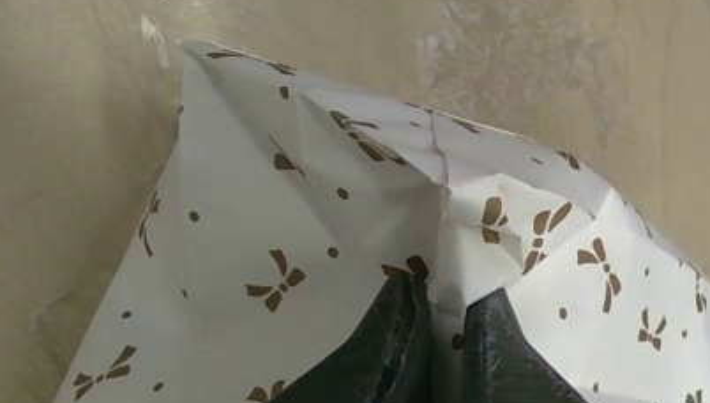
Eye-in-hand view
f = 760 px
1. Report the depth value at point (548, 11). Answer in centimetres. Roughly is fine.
33 cm
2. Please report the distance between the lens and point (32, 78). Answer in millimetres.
236 mm
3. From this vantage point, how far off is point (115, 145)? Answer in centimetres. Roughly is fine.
25 cm
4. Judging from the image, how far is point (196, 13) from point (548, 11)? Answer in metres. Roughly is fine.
0.15 m
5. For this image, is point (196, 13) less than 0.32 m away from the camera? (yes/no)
yes
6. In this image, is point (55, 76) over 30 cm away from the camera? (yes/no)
no
